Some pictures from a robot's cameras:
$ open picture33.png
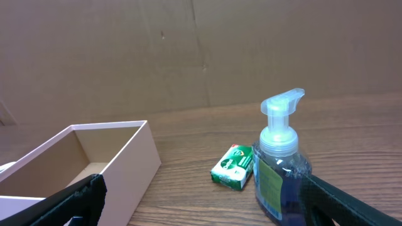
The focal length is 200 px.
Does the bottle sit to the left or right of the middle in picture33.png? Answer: right
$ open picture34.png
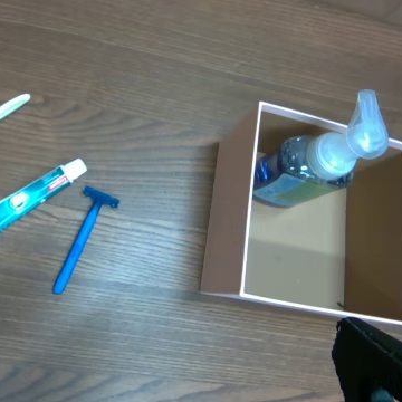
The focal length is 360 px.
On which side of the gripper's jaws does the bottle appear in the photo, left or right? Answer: right
